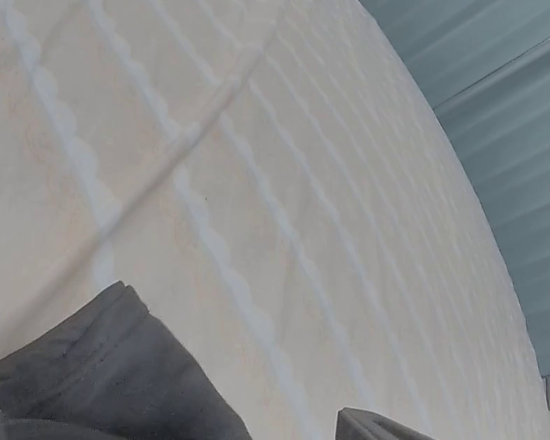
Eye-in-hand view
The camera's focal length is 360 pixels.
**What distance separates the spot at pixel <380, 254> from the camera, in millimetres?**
403

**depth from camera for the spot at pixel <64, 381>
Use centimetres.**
11.9

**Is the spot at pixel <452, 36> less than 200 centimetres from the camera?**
Yes

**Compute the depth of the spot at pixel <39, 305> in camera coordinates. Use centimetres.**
13.2

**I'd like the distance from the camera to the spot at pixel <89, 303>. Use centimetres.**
15.0

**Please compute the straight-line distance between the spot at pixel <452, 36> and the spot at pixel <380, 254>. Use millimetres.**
1294

